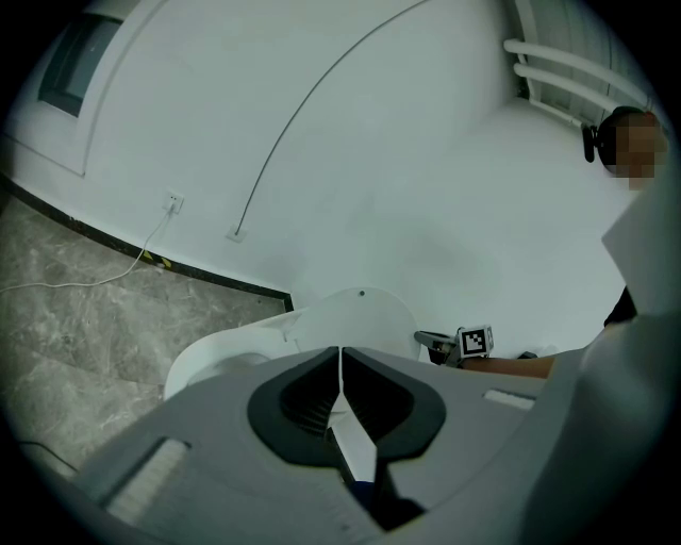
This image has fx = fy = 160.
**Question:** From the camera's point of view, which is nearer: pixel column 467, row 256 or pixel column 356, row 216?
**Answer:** pixel column 467, row 256

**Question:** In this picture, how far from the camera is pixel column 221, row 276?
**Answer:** 0.870 m

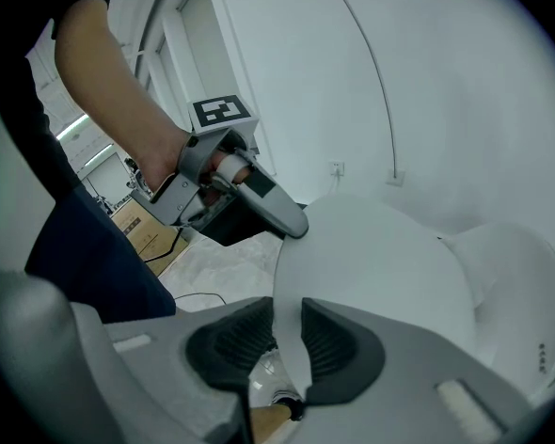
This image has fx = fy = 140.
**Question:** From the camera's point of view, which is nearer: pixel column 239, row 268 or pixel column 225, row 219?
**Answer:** pixel column 225, row 219

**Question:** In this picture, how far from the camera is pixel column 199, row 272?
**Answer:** 1.056 m

